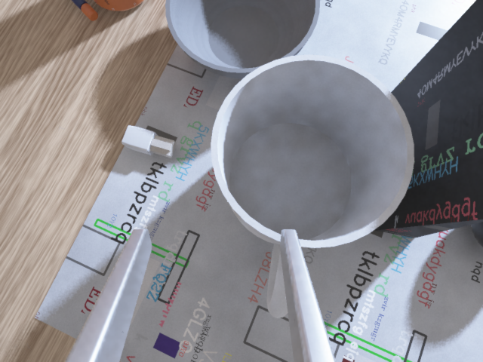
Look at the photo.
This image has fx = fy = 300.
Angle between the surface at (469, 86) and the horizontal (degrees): 90
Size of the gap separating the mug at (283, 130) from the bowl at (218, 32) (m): 0.022
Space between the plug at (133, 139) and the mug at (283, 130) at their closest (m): 0.041
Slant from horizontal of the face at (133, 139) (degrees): 1
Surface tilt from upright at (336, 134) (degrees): 0
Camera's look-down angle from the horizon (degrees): 78
